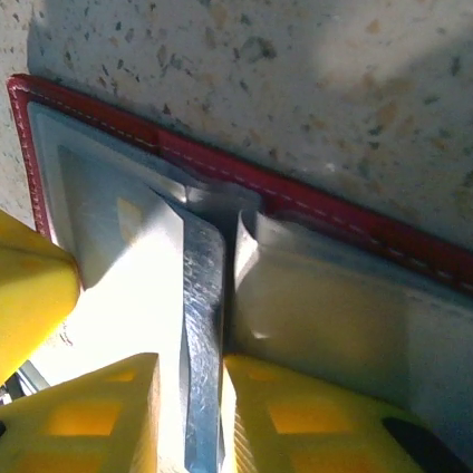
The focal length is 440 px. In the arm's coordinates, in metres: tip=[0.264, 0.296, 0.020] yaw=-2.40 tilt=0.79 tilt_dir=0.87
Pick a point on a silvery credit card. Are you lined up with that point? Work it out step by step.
Silvery credit card: pixel (204, 309)
Spot straight below the gripper: (197, 368)
Offset right in the image ≈ 0.001 m
Offset up in the image ≈ 0.017 m
Image right, in the arm's axes = (cos(yaw), sin(yaw)) = (cos(-2.40), sin(-2.40)) = (-0.737, -0.675)
Image up, in the arm's axes = (-sin(yaw), cos(yaw)) = (0.675, -0.737)
Move = offset right · image right + offset up · image up = 0.001 · (-0.737, -0.675) + 0.017 · (0.675, -0.737) = (0.011, -0.013) m
New position = tip + move = (0.264, 0.296) + (0.011, -0.013) = (0.275, 0.283) m
Distance to move = √(0.011² + (-0.013)²) = 0.017 m
Lined up (within 0.02 m)? 0.017 < 0.02, so yes
